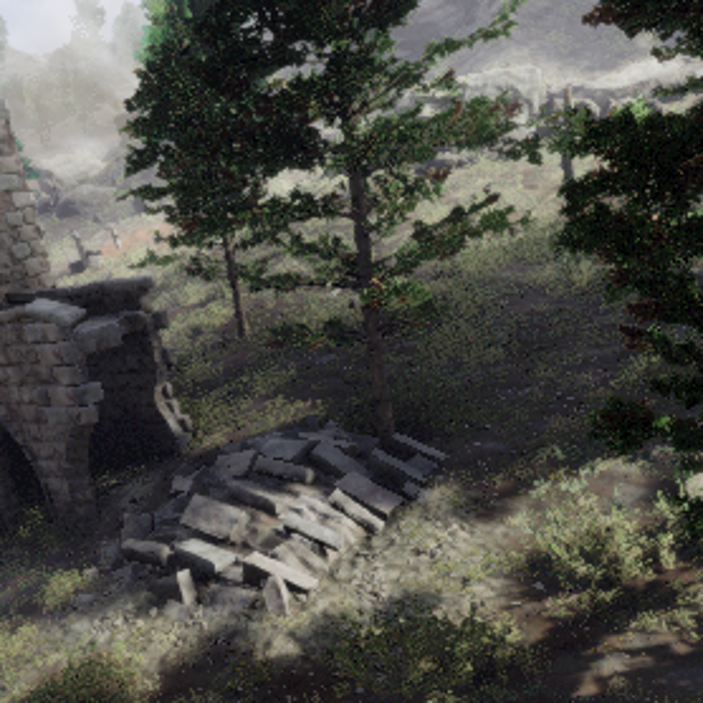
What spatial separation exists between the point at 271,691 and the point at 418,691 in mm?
2054

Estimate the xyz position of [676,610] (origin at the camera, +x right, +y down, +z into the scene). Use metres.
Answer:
(4.14, 3.40, 10.59)

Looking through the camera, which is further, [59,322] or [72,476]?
[72,476]

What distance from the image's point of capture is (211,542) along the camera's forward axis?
14316 mm

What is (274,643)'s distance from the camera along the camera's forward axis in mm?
11589

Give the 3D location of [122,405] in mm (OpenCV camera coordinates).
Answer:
(-5736, 1396, 19755)

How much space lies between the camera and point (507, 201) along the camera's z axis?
34.0m

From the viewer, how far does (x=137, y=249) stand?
153ft

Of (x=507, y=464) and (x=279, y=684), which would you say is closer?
(x=279, y=684)

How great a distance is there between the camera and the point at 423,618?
11.5 metres

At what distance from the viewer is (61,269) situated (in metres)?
48.0

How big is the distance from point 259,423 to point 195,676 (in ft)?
29.3

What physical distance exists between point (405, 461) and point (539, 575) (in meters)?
4.70

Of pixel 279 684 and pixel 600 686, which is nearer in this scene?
pixel 600 686

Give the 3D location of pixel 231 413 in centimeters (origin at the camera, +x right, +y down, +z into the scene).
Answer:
(-317, 169, 2089)

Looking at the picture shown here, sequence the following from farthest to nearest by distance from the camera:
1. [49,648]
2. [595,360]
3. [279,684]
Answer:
[595,360] → [49,648] → [279,684]

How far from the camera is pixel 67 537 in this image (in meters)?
16.9

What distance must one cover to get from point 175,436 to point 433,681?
10578mm

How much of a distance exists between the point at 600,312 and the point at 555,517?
10183mm

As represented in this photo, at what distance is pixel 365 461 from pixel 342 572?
330 centimetres

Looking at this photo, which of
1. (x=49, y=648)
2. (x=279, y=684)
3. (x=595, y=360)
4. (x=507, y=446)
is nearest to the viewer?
(x=279, y=684)

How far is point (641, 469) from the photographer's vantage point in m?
14.3

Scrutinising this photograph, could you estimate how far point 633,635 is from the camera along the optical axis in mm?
10353
